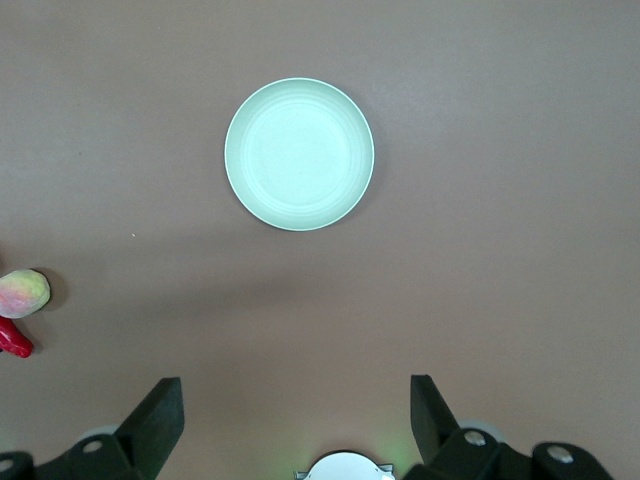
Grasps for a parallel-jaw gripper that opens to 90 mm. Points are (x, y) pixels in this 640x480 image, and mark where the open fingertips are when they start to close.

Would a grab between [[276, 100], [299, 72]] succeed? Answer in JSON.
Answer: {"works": false, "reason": "slips"}

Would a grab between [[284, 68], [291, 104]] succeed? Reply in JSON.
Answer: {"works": true}

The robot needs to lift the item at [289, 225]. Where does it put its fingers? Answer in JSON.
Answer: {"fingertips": [[332, 168], [377, 190]]}

